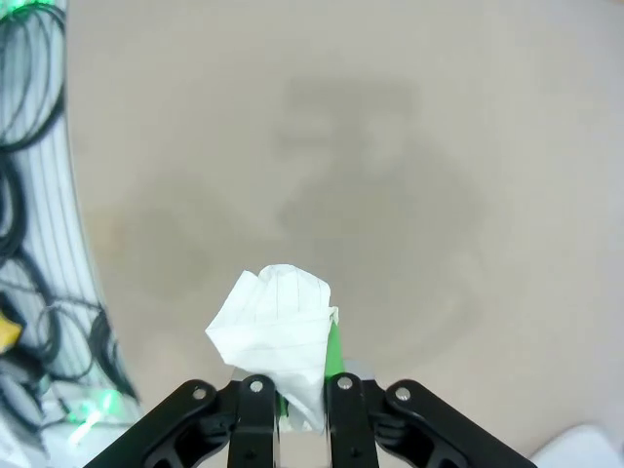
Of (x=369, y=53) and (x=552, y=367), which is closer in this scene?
(x=369, y=53)

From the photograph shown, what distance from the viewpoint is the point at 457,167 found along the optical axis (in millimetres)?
216

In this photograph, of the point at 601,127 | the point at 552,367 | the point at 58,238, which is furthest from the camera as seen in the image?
the point at 58,238

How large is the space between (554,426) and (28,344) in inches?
30.53

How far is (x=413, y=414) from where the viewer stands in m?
0.09

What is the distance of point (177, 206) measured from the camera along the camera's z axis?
0.23 meters

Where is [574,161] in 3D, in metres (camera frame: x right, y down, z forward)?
(0.193, -0.059, 0.207)

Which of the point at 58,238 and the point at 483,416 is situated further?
the point at 58,238

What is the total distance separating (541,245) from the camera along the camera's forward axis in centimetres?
22.7

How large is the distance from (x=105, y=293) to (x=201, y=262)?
9.9 centimetres

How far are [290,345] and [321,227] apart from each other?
12.9 centimetres

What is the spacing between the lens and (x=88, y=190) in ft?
0.77

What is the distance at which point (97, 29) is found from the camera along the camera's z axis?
0.20m

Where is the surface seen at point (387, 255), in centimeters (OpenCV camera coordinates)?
(5.0, 1.0, 23.7)

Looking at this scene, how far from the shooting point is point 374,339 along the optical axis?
0.840 feet

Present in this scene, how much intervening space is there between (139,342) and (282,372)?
21.8 centimetres

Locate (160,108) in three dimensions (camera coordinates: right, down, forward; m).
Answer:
(-0.105, -0.091, 0.216)

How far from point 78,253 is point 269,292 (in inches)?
16.35

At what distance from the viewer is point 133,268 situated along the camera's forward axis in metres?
0.25

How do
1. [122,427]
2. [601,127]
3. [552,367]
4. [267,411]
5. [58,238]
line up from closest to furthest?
[267,411], [601,127], [552,367], [58,238], [122,427]

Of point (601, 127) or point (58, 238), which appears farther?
point (58, 238)

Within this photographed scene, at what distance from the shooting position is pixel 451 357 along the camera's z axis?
0.26 metres

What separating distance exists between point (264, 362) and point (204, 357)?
0.18m
